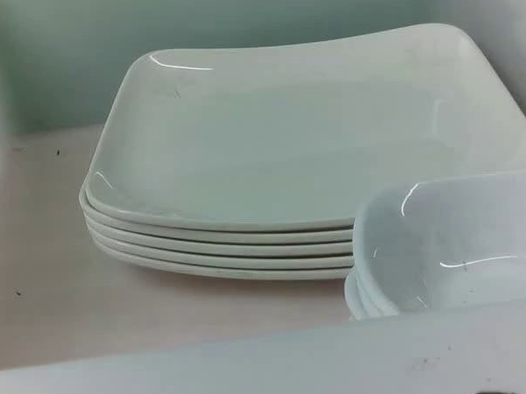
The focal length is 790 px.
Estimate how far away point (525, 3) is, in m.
0.466
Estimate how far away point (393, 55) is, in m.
0.530
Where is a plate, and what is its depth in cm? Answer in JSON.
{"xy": [259, 136], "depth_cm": 49.8}
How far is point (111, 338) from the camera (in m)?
0.402
